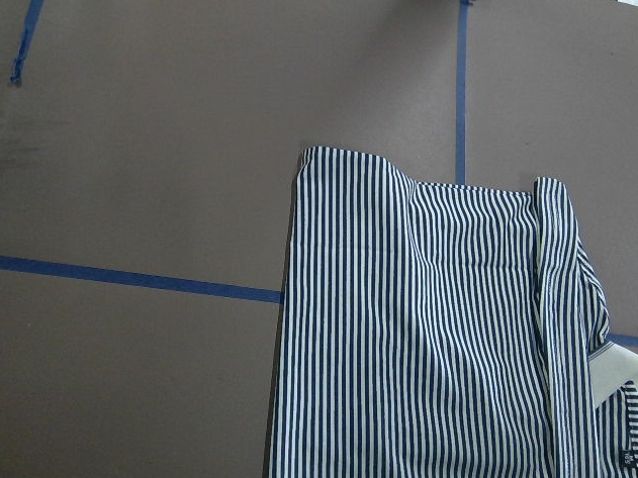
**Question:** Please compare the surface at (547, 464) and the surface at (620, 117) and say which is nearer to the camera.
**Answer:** The surface at (547, 464).

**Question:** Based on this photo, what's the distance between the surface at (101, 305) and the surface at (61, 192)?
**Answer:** Somewhere around 0.097 meters.

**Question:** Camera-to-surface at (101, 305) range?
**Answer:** That's 0.356 meters.

